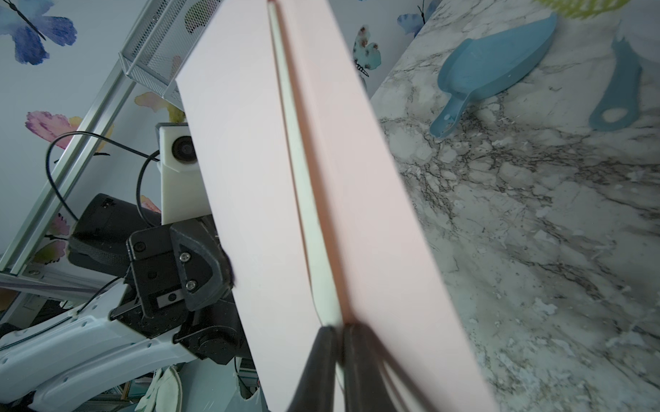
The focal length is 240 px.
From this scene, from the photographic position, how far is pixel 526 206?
244 mm

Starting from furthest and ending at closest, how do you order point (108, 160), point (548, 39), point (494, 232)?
point (108, 160) > point (548, 39) > point (494, 232)

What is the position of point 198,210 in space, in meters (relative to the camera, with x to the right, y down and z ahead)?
(-0.107, 0.004, 0.199)

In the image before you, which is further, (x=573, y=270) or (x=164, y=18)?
(x=164, y=18)

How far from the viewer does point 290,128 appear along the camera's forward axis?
0.08 meters

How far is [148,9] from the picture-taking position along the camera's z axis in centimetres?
38.4

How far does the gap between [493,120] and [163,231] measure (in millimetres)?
381

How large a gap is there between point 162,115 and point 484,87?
588 mm

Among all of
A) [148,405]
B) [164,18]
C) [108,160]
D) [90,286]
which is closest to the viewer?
[164,18]

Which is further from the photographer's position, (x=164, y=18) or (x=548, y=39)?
(x=164, y=18)

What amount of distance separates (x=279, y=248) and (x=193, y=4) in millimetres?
544

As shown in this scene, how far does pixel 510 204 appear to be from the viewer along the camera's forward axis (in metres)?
0.26

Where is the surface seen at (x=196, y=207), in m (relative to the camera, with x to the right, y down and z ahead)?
(-0.108, 0.001, 0.197)

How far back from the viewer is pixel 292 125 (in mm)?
79

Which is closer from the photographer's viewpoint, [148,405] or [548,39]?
[548,39]

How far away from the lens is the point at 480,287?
0.24 metres

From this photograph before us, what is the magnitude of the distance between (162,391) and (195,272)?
63.2 cm

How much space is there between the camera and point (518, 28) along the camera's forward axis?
0.34 m

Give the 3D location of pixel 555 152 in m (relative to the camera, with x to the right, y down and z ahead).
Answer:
(0.235, -0.052, 0.248)

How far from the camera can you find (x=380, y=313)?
0.261 ft

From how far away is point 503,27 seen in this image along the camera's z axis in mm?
371

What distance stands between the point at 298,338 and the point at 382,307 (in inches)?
2.08

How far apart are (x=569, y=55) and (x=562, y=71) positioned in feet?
0.08
